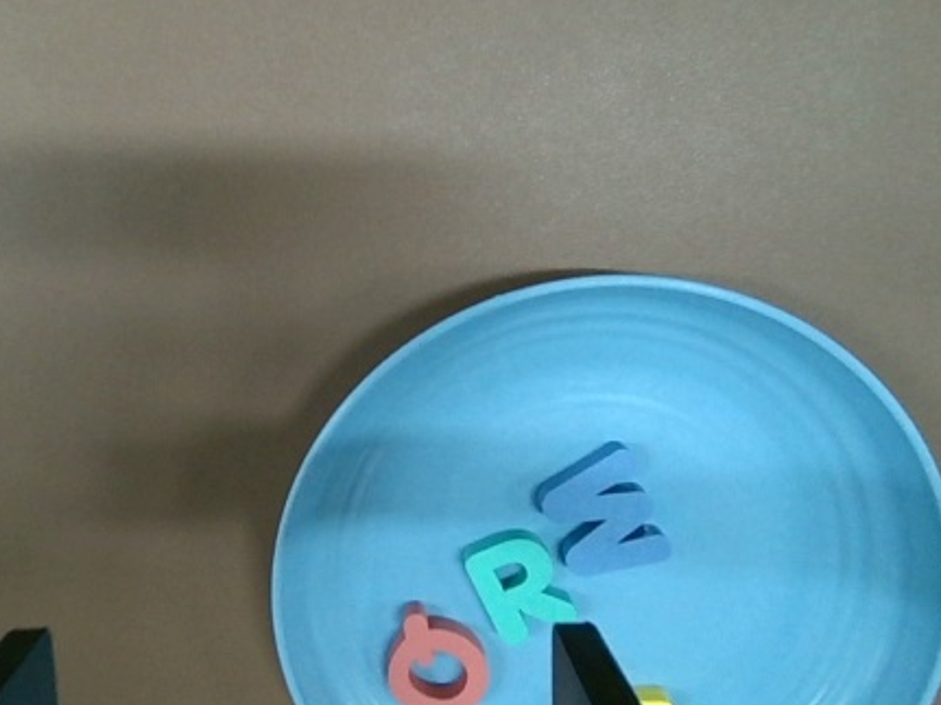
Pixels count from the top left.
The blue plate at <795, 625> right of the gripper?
yes
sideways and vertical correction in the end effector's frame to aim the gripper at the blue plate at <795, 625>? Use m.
right 0.148, down 0.044
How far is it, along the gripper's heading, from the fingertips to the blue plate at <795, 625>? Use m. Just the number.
0.092
